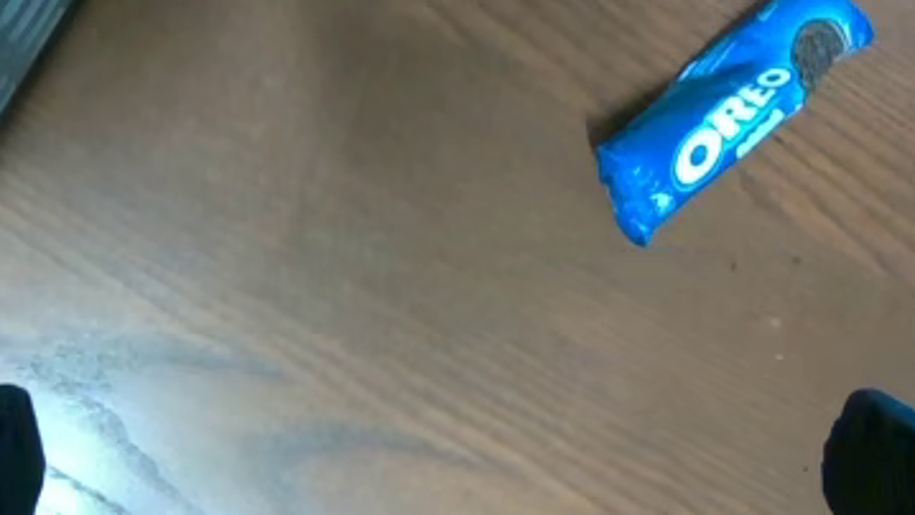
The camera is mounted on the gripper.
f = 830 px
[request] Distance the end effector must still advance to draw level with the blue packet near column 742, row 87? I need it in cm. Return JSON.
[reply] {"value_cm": 31.2}
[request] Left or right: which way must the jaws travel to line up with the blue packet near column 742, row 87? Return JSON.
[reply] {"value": "right"}
